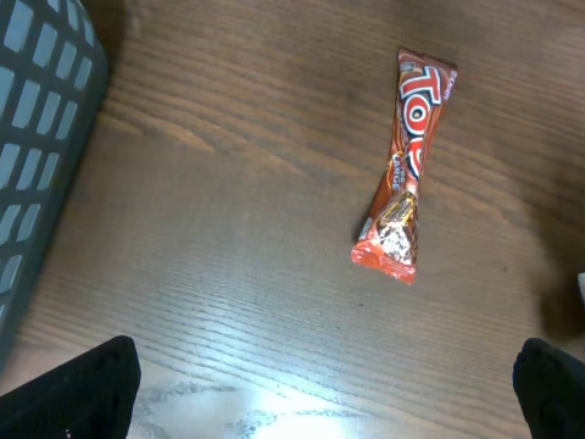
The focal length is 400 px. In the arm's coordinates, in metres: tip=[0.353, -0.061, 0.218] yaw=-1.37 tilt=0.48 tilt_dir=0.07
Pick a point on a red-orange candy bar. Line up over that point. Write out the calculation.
Red-orange candy bar: at (385, 248)
Going straight down, the gripper lands at: (303, 266)
Error right in the picture ≈ 0.062 m
Error up in the picture ≈ 0.016 m
Picture right, in the arm's axes = (cos(yaw), sin(yaw)) = (cos(-1.37), sin(-1.37)) = (0.199, -0.980)
Picture up, in the arm's axes = (-sin(yaw), cos(yaw)) = (0.980, 0.199)
Move = error right × picture right + error up × picture up = 0.062 × (0.199, -0.980) + 0.016 × (0.980, 0.199) = (0.028, -0.058) m
Target = tip + move = (0.353, -0.061) + (0.028, -0.058) = (0.381, -0.119) m
Length of the move = √(0.028² + (-0.058)²) = 0.064 m
Lined up before the move (within 0.02 m)? 0.064 ≥ 0.02, so no
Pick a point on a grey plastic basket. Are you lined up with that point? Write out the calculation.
Grey plastic basket: at (20, 66)
Going straight down, the gripper lands at: (303, 266)
Error right in the picture ≈ -0.149 m
Error up in the picture ≈ 0.113 m
Picture right, in the arm's axes = (cos(yaw), sin(yaw)) = (cos(-1.37), sin(-1.37)) = (0.199, -0.980)
Picture up, in the arm's axes = (-sin(yaw), cos(yaw)) = (0.980, 0.199)
Move = error right × picture right + error up × picture up = -0.149 × (0.199, -0.980) + 0.113 × (0.980, 0.199) = (0.081, 0.169) m
Target = tip + move = (0.353, -0.061) + (0.081, 0.169) = (0.434, 0.108) m
Length of the move = √(0.081² + 0.169²) = 0.187 m
Lined up (within 0.02 m)? 0.187 ≥ 0.02, so no
